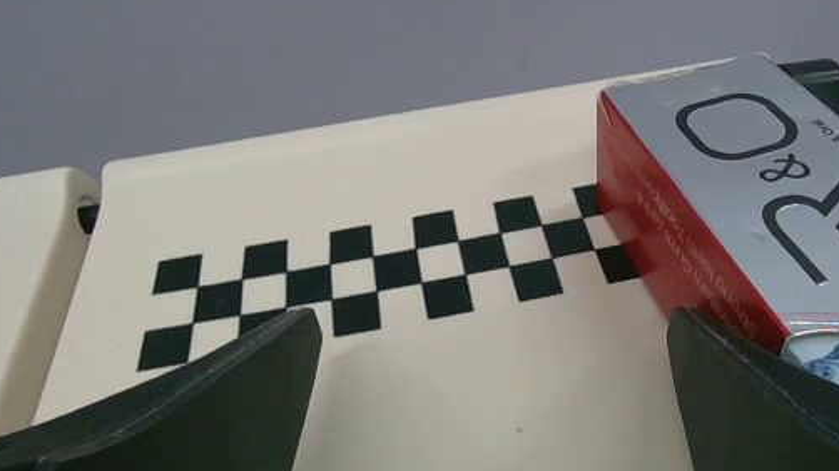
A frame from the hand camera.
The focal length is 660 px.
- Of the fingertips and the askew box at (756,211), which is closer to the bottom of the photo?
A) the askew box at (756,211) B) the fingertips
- B
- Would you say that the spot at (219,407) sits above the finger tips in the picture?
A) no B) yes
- A
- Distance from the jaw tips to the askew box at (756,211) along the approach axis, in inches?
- 0.3 inches.
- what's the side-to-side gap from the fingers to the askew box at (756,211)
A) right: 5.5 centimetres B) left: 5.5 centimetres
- A
